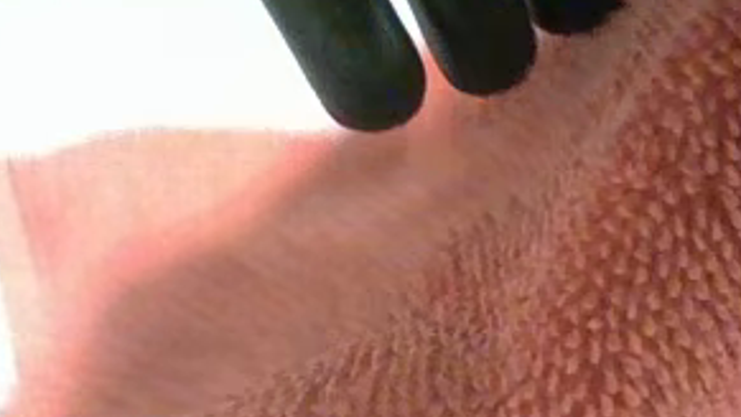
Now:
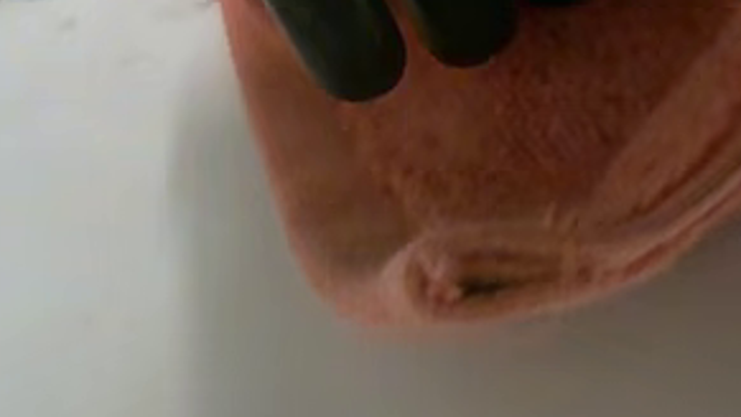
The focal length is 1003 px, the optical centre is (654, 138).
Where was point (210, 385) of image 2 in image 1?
out of view
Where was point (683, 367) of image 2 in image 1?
out of view
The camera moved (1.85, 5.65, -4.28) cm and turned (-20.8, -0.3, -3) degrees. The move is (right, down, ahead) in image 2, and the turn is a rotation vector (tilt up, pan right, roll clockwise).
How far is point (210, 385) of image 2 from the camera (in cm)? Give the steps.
In image 1: out of view, so can't triangulate
Depth ≈ 14.9 cm
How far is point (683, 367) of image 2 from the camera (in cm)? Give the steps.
In image 1: out of view, so can't triangulate
Depth ≈ 14.6 cm
